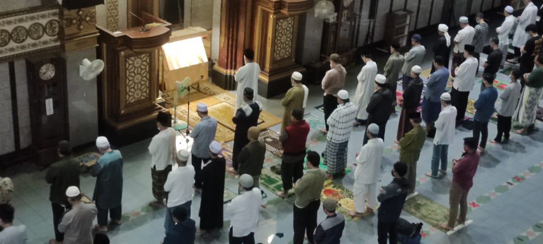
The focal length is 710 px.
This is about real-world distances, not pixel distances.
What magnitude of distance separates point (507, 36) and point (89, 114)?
30.8 ft

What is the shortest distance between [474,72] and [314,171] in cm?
512

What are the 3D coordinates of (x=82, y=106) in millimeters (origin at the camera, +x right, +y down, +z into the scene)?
(-2831, -229, 10664)

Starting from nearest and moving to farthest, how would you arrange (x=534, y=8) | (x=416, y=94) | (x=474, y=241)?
(x=474, y=241) < (x=416, y=94) < (x=534, y=8)

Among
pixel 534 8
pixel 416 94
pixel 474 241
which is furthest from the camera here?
pixel 534 8

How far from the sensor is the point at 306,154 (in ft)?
32.9

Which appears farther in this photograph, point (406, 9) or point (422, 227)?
point (406, 9)

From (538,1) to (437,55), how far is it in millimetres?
6760

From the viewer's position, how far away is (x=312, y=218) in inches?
344

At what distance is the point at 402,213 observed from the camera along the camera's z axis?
32.8ft

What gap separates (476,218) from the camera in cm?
1003

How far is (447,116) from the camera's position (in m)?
10.4

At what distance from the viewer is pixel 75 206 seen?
7.55 meters

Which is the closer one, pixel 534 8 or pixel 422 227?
pixel 422 227

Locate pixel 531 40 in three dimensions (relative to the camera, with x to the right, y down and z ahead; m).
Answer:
(5.18, -1.64, 14.18)

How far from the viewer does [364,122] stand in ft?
41.2

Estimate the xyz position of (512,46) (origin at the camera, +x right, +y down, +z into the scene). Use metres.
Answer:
(5.64, -1.78, 16.66)

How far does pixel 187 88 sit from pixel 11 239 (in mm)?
4844

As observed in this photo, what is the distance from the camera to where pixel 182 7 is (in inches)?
512

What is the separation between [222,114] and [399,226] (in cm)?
468

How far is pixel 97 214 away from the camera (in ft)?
29.2

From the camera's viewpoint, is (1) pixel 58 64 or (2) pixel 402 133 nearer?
(1) pixel 58 64

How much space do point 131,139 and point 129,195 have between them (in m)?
1.61
